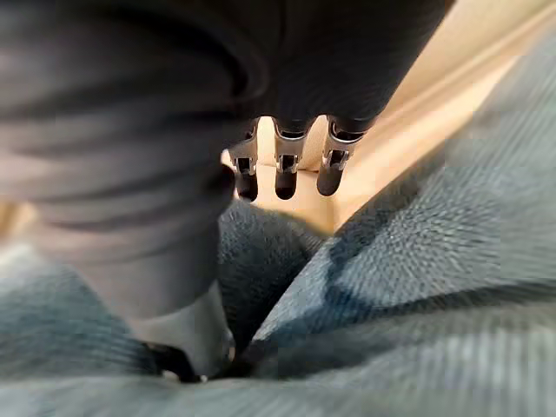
farther item, the cushion located at [417, 287] vs the spot at pixel [437, 340] - The cushion located at [417, 287].
the spot at pixel [465, 350] or the spot at pixel [205, 345] farther away - The spot at pixel [205, 345].
viewer distance to the spot at pixel [380, 340] - 7.0 cm.
the spot at pixel [533, 70] camera distance - 10.7 cm.
